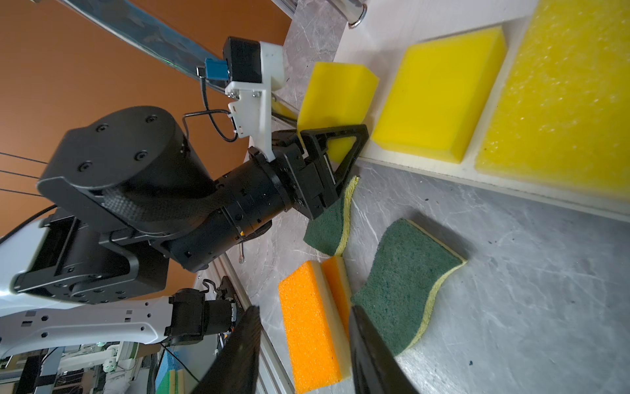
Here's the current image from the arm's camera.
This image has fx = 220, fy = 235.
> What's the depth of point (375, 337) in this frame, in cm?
Around 7 centimetres.
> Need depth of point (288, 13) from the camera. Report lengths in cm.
Roughly 67 centimetres.
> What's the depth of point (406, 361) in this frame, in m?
Maybe 0.22 metres.
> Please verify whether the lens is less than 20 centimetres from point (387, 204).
no
